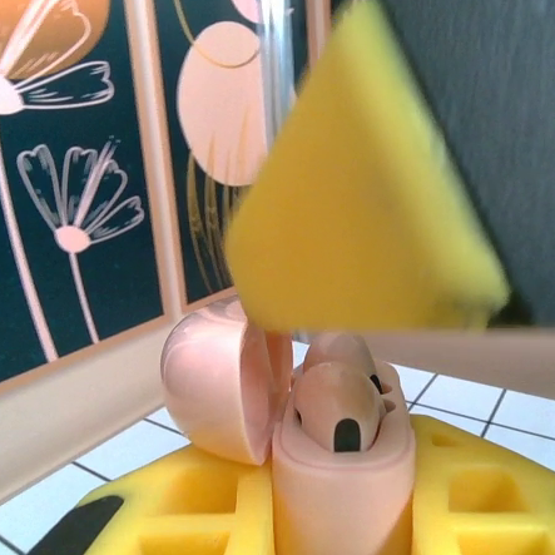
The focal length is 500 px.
| distance camera to the pale pink charging case at (227, 371) | 3 inches |
